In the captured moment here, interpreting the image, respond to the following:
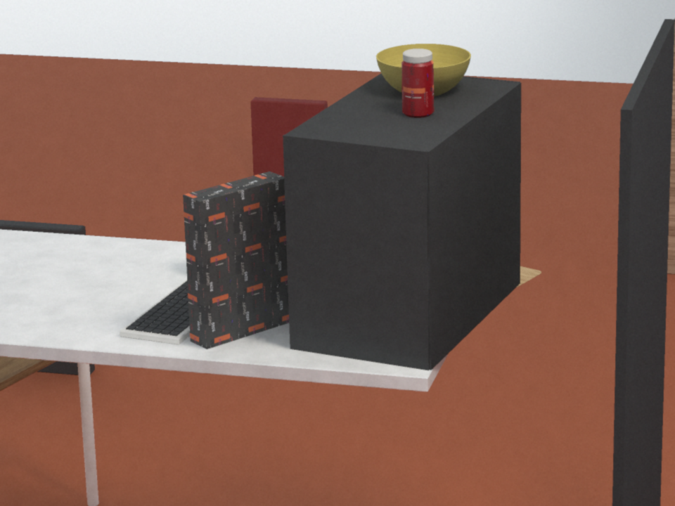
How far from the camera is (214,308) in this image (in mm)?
4266

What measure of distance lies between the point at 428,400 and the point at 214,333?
184.3cm

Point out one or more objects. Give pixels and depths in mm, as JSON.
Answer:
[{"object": "jar", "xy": [418, 83], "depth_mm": 4182}]

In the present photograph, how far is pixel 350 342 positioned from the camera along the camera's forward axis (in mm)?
4211

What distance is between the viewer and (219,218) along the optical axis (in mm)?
4216

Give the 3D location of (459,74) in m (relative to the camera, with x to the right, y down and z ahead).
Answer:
(0.238, -0.349, 4.313)

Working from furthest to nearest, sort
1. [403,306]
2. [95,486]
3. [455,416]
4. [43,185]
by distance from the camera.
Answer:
1. [43,185]
2. [455,416]
3. [95,486]
4. [403,306]

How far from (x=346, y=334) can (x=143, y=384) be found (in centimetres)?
207.7

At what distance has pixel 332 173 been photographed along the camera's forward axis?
410.7cm

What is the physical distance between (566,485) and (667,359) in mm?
869

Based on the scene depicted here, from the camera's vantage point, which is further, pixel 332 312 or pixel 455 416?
pixel 455 416

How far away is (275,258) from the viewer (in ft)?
14.215

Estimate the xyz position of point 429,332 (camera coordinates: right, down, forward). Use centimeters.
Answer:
(17.1, 14.8, 413.5)

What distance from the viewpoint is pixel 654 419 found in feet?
14.931

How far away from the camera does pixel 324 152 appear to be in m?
4.098

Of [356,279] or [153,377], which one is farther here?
[153,377]

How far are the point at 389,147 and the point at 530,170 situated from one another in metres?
3.916

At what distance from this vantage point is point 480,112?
4.239 meters
